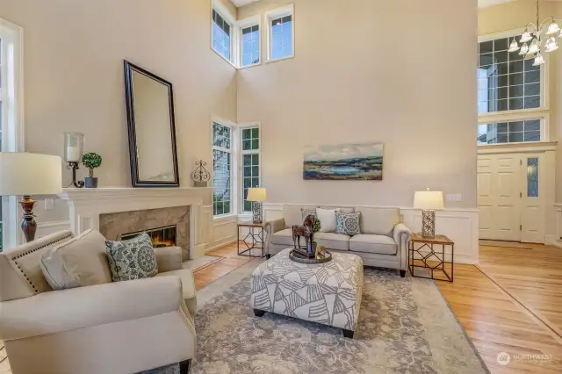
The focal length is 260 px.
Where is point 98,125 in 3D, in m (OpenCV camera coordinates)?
(-2.17, -0.74, 3.09)

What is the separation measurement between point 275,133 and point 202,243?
2608 millimetres

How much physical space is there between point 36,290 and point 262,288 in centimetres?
157

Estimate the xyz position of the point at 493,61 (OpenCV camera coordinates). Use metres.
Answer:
(4.74, -2.82, 5.78)

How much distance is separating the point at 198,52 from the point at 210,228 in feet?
10.6

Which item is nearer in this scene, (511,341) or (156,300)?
(156,300)

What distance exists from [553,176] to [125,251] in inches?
293

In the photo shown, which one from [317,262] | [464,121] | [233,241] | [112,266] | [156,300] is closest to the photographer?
[156,300]

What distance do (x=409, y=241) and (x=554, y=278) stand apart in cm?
193

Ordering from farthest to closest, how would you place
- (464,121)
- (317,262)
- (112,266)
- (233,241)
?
(233,241) → (464,121) → (317,262) → (112,266)

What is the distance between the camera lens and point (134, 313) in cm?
147

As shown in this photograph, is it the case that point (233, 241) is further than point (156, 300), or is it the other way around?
point (233, 241)

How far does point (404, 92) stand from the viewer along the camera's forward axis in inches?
177

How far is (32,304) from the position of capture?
1.34 metres

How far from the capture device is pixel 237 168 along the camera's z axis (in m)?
5.79

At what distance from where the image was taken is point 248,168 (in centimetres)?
579

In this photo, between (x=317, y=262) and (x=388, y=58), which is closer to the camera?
(x=317, y=262)

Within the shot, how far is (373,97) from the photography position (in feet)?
15.4

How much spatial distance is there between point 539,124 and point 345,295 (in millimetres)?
6299

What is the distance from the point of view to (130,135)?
3377 mm

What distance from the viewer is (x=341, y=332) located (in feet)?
7.18

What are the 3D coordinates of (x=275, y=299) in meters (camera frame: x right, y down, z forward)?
(-0.05, 1.02, 2.33)

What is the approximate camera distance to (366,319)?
2.39 m
